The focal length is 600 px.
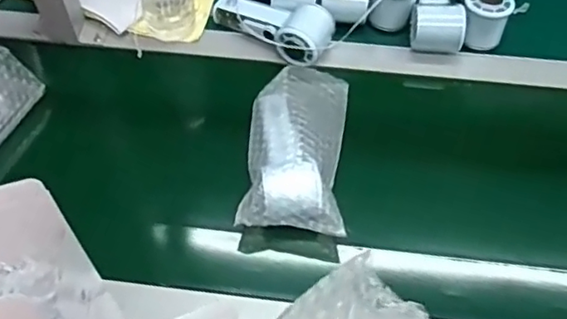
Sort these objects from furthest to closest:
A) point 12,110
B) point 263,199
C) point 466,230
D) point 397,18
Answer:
point 466,230 → point 397,18 → point 12,110 → point 263,199

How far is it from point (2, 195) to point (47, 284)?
2.98 inches

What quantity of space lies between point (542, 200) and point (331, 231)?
1177mm

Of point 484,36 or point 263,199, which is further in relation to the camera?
point 484,36

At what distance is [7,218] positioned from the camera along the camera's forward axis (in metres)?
0.389

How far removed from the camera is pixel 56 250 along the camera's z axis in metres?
0.410

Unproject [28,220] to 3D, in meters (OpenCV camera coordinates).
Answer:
(-0.168, 0.040, 0.395)

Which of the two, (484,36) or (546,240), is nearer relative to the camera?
(484,36)

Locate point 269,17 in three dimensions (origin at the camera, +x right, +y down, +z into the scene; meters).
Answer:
(-0.017, -0.174, 0.736)

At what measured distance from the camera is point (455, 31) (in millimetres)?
715

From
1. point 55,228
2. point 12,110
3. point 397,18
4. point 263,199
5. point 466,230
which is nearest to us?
point 55,228

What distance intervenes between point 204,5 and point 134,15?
3.75 inches

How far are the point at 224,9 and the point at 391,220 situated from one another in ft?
2.631

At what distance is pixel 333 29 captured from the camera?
29.01 inches

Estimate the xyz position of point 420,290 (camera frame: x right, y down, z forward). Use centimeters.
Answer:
(13.3, 12.7, 59.4)

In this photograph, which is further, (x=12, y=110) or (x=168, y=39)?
(x=168, y=39)

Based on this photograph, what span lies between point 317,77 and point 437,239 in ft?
2.655

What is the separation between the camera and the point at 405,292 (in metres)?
0.593

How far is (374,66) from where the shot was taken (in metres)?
0.747

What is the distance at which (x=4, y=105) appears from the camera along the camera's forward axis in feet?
2.202

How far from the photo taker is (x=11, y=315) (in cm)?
34.9

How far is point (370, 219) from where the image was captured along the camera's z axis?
4.567ft

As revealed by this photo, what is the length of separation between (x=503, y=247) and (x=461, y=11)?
0.949 metres
